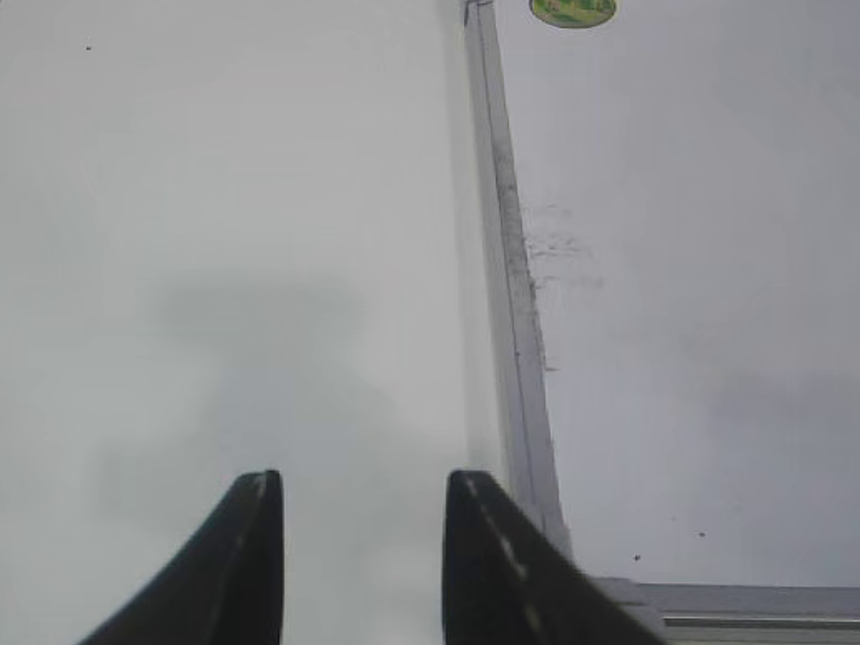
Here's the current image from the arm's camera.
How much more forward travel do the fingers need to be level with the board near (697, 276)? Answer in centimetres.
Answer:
approximately 27.3 centimetres
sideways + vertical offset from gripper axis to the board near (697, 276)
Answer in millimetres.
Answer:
163 millimetres right / 51 millimetres down
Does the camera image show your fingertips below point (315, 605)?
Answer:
no
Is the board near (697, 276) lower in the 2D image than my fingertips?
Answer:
no
